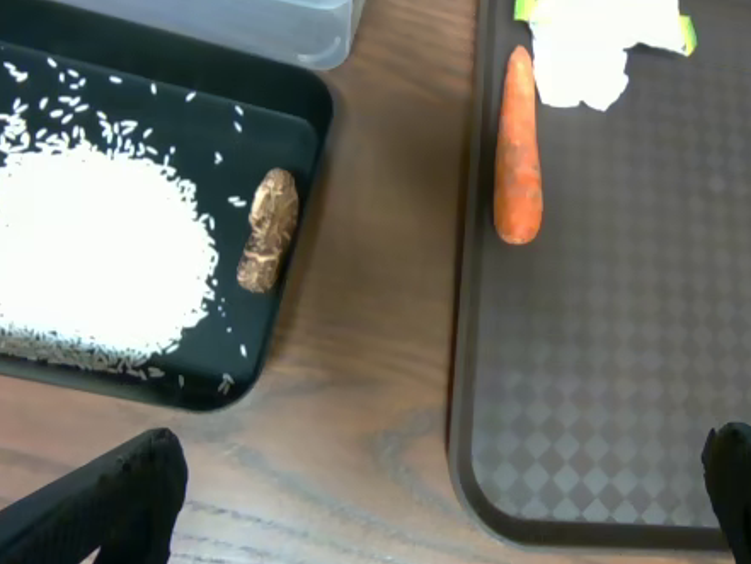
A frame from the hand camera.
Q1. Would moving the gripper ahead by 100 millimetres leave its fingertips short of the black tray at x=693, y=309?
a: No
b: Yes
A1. b

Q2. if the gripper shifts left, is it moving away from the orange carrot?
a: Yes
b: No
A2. a

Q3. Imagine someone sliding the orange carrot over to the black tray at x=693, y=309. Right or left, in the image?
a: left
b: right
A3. b

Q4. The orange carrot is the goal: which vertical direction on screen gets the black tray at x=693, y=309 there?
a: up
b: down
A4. a

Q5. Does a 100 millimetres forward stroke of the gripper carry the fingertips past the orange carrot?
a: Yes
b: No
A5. b

